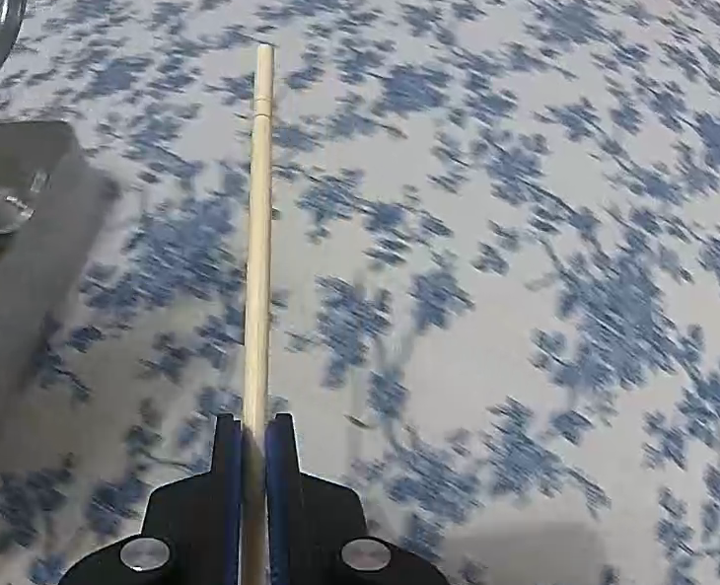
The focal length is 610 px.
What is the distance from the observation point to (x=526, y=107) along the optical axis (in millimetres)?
388

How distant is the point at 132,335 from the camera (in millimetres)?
279

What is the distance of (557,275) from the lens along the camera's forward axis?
0.979 ft

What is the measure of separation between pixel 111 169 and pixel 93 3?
1.005 ft

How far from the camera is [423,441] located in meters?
0.245

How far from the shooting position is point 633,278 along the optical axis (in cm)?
29.7

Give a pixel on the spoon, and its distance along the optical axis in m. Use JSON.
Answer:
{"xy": [1, 16], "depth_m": 0.137}

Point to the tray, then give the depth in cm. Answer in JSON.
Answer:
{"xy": [50, 253], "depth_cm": 27.6}

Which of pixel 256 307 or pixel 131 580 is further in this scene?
pixel 256 307

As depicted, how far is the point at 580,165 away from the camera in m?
0.351

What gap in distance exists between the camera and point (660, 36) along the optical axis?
463 mm

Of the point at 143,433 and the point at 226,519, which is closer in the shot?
the point at 226,519

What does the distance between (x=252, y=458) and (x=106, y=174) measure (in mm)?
293

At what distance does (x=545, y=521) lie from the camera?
0.222 metres

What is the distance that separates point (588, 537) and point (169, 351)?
203mm

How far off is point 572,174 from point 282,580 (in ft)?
1.055

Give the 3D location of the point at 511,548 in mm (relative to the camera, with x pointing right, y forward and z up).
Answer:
(61, 216, -97)

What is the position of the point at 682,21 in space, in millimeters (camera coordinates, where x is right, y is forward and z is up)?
(324, 488, 254)

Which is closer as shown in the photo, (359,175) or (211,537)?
(211,537)
